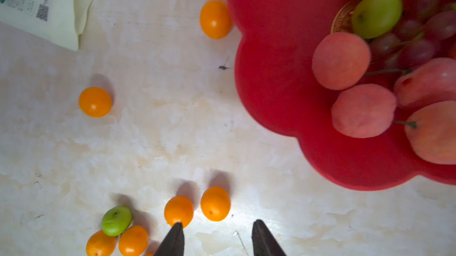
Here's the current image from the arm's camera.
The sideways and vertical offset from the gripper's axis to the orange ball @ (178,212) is 1.6 in left and 2.8 in down.
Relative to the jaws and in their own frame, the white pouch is 8.1 in left, 4.6 in up and 7.5 in forward.
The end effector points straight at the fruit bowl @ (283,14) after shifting 2.5 in right and 4.1 in up.
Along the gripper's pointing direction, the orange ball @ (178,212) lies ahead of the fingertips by 2.8 in.
